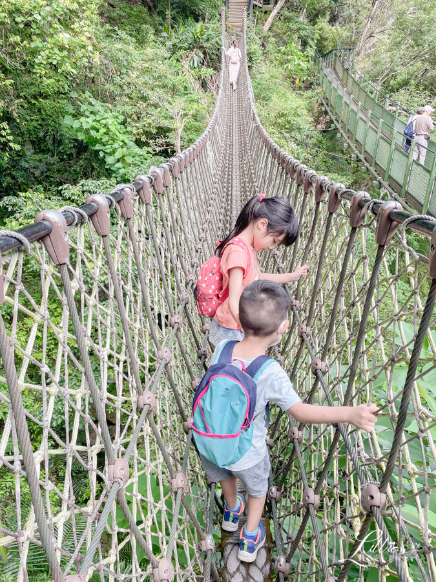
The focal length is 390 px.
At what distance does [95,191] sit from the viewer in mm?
4316

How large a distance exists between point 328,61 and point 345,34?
7.32 ft

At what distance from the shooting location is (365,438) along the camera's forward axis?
4.37 feet

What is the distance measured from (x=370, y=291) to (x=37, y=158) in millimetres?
6444

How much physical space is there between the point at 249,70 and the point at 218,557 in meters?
11.7

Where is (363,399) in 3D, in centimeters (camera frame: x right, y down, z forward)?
(70, 52, 187)

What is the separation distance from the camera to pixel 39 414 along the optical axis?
3160mm

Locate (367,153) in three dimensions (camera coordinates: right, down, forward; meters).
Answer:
(2.32, -2.14, 6.04)

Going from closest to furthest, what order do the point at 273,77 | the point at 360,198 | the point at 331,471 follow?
the point at 360,198 < the point at 331,471 < the point at 273,77

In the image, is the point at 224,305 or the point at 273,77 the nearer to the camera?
the point at 224,305

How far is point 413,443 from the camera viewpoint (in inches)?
46.0

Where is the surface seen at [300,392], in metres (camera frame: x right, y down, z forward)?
(0.29, 0.35, 1.35)

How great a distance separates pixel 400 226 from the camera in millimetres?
657

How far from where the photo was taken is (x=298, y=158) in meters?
6.70

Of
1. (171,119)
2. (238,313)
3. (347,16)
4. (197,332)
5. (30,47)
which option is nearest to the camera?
(238,313)

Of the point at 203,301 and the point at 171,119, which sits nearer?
the point at 203,301

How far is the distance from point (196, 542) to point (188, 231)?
1.49 meters

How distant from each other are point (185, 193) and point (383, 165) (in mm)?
4262

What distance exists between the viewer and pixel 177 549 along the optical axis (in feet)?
4.82

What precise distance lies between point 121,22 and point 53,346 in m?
7.86

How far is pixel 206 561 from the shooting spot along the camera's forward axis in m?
0.99

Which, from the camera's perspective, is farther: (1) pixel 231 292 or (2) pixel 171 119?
(2) pixel 171 119

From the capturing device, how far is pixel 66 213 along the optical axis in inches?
26.7
